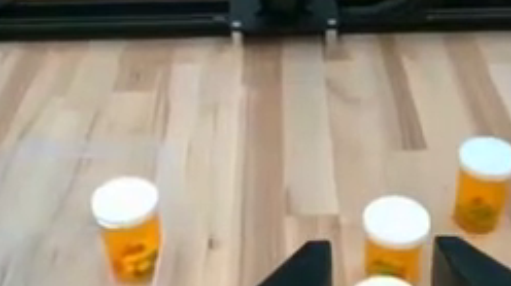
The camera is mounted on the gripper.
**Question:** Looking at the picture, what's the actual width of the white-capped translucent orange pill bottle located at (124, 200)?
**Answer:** 38mm.

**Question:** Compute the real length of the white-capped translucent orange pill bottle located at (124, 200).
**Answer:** 76mm.

